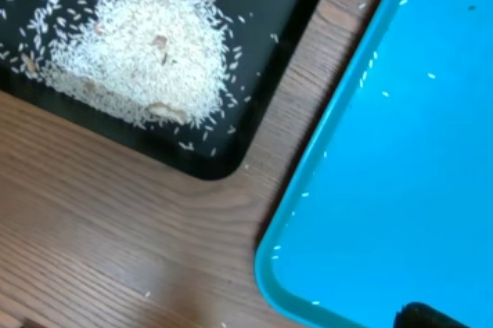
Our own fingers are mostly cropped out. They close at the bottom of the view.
How far would my fingertips travel in a straight line to get to the teal tray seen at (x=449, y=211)? Measure in cm. Number only. Answer: 33.2
